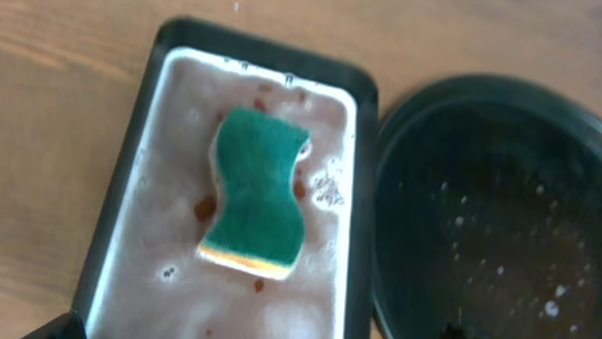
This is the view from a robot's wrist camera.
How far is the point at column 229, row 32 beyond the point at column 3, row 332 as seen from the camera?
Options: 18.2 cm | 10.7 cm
10.7 cm

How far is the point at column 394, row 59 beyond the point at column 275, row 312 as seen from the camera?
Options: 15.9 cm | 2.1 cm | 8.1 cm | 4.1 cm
15.9 cm

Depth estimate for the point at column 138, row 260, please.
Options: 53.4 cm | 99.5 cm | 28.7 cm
28.7 cm

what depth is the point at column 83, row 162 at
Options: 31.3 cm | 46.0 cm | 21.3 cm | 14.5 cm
31.3 cm

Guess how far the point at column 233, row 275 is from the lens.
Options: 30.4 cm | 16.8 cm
30.4 cm

